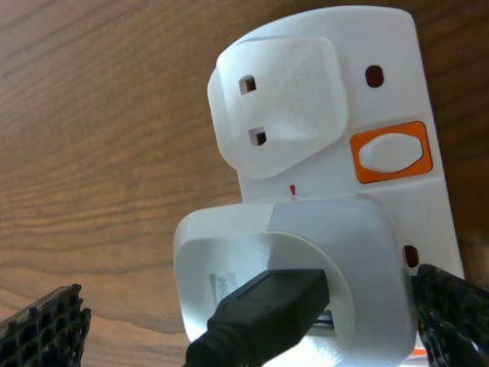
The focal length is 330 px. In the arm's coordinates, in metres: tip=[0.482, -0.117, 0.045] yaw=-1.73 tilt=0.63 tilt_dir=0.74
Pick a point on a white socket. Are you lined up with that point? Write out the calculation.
White socket: pixel (361, 123)
Where the gripper would land if it went straight down: (233, 304)
Error right in the picture ≈ 0.029 m
Error up in the picture ≈ 0.052 m
Picture right, in the arm's axes = (cos(yaw), sin(yaw)) = (cos(-1.73), sin(-1.73)) = (-0.159, -0.987)
Picture up, in the arm's axes = (-sin(yaw), cos(yaw)) = (0.987, -0.159)
Move = error right × picture right + error up × picture up = 0.029 × (-0.159, -0.987) + 0.052 × (0.987, -0.159) = (0.047, -0.037) m
New position = tip + move = (0.482, -0.117) + (0.047, -0.037) = (0.529, -0.154) m
Length of the move = √(0.047² + (-0.037)²) = 0.060 m
Lined up (within 0.02 m)? 0.060 ≥ 0.02, so no
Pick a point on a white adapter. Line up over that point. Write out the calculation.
White adapter: pixel (361, 246)
Where the gripper would land if it went straight down: (233, 304)
Error right in the picture ≈ 0.034 m
Error up in the picture ≈ 0.022 m
Picture right, in the arm's axes = (cos(yaw), sin(yaw)) = (cos(-1.73), sin(-1.73)) = (-0.159, -0.987)
Picture up, in the arm's axes = (-sin(yaw), cos(yaw)) = (0.987, -0.159)
Move = error right × picture right + error up × picture up = 0.034 × (-0.159, -0.987) + 0.022 × (0.987, -0.159) = (0.016, -0.037) m
New position = tip + move = (0.482, -0.117) + (0.016, -0.037) = (0.498, -0.154) m
Length of the move = √(0.016² + (-0.037)²) = 0.040 m
Lined up before the move (within 0.02 m)? 0.040 ≥ 0.02, so no
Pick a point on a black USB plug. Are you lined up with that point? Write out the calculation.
Black USB plug: pixel (269, 312)
Where the gripper would land if it went straight down: (233, 304)
Error right in the picture ≈ 0.023 m
Error up in the picture ≈ 0.015 m (measured parallel to the ground, though from here the point appears below the landing spot)
Picture right, in the arm's axes = (cos(yaw), sin(yaw)) = (cos(-1.73), sin(-1.73)) = (-0.159, -0.987)
Picture up, in the arm's axes = (-sin(yaw), cos(yaw)) = (0.987, -0.159)
Move = error right × picture right + error up × picture up = 0.023 × (-0.159, -0.987) + 0.015 × (0.987, -0.159) = (0.011, -0.025) m
New position = tip + move = (0.482, -0.117) + (0.011, -0.025) = (0.493, -0.142) m
Length of the move = √(0.011² + (-0.025)²) = 0.027 m
Lined up (within 0.02 m)? 0.027 ≥ 0.02, so no
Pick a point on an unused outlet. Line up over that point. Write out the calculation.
Unused outlet: pixel (284, 97)
Where the gripper would land if it went straight down: (233, 304)
Error right in the picture ≈ 0.006 m
Error up in the picture ≈ 0.061 m
Picture right, in the arm's axes = (cos(yaw), sin(yaw)) = (cos(-1.73), sin(-1.73)) = (-0.159, -0.987)
Picture up, in the arm's axes = (-sin(yaw), cos(yaw)) = (0.987, -0.159)
Move = error right × picture right + error up × picture up = 0.006 × (-0.159, -0.987) + 0.061 × (0.987, -0.159) = (0.059, -0.016) m
New position = tip + move = (0.482, -0.117) + (0.059, -0.016) = (0.541, -0.133) m
Length of the move = √(0.059² + (-0.016)²) = 0.061 m
Lined up before the move (within 0.02 m)? 0.061 ≥ 0.02, so no
